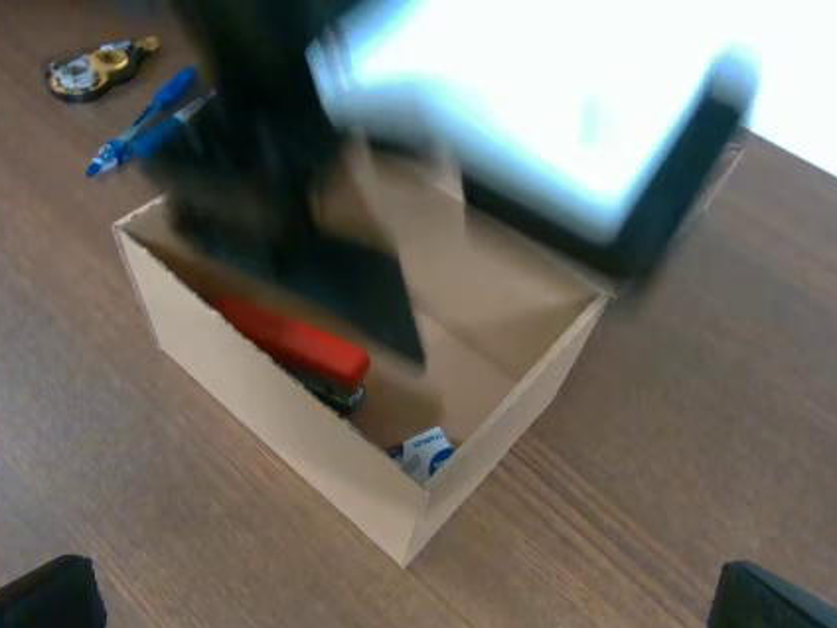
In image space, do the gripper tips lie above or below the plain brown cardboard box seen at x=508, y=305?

below

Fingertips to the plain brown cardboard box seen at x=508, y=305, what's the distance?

271 mm

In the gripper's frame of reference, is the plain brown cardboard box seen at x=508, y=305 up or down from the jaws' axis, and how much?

down: 51 mm

